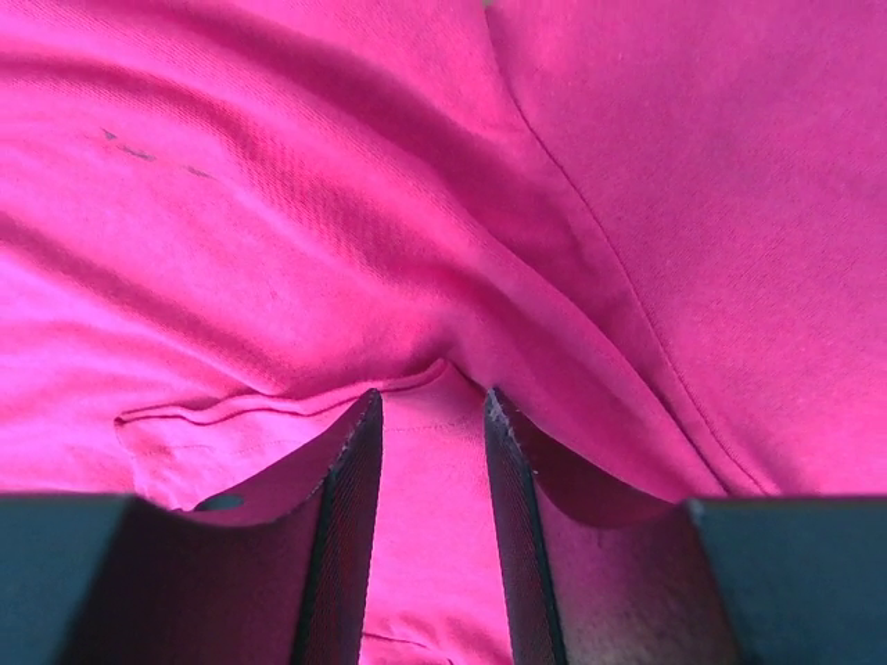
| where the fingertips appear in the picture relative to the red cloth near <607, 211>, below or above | Below. |
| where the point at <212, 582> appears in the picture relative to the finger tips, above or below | Below. |
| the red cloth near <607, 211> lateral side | Right. |
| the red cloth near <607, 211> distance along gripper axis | 2.3 cm. |
